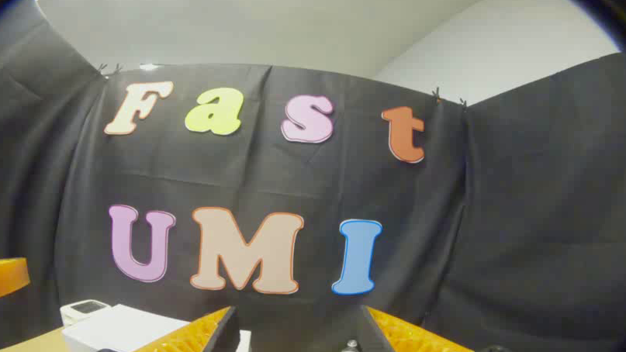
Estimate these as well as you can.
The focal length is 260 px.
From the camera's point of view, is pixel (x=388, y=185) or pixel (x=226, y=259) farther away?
pixel (x=388, y=185)
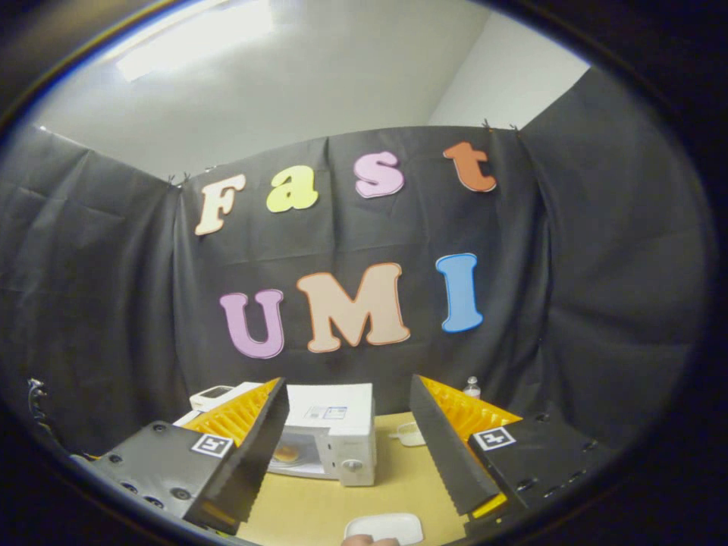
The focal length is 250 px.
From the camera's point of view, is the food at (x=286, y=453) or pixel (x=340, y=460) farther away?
the food at (x=286, y=453)
